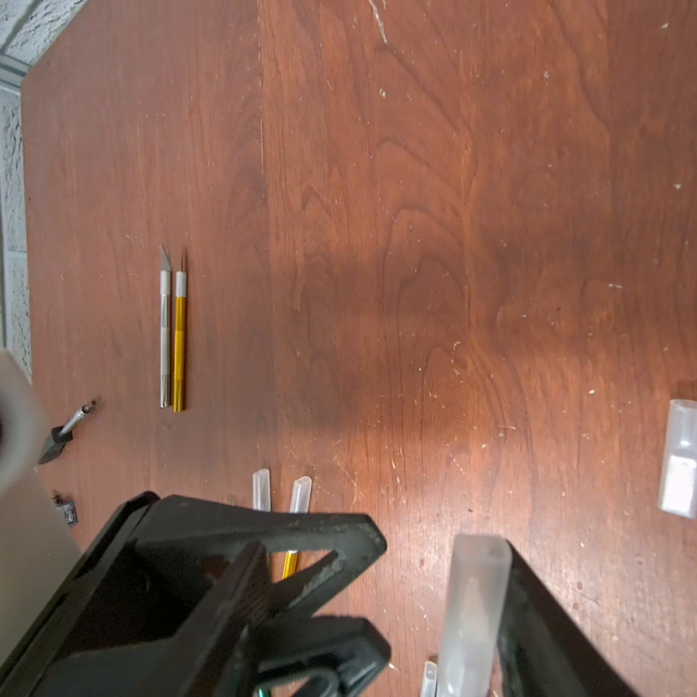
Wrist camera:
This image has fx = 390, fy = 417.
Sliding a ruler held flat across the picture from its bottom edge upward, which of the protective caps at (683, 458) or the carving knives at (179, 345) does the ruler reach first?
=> the protective caps
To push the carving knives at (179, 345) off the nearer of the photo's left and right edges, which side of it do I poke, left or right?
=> right
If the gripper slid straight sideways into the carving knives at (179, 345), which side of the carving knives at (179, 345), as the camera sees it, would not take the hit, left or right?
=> left
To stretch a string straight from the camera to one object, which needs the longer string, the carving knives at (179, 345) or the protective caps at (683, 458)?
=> the carving knives
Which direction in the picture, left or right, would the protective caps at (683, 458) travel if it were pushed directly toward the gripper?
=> left
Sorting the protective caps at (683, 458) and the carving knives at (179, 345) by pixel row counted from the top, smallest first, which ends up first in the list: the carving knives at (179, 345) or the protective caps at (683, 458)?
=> the carving knives
